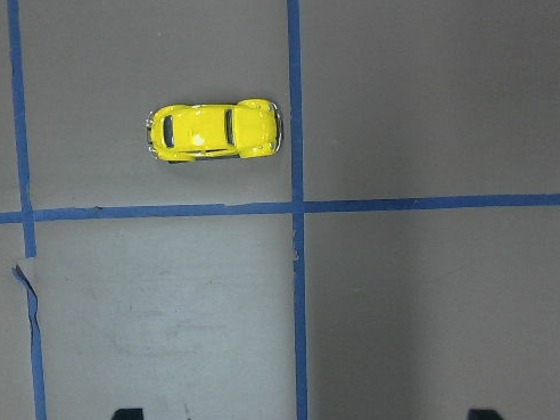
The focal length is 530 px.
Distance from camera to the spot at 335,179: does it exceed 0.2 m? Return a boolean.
true

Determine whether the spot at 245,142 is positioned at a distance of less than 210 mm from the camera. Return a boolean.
false

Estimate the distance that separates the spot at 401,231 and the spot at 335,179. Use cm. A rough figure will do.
7 cm

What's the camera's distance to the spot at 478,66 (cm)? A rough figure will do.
45 cm

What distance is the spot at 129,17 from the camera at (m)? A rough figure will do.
0.45 m

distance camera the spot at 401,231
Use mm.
462 mm

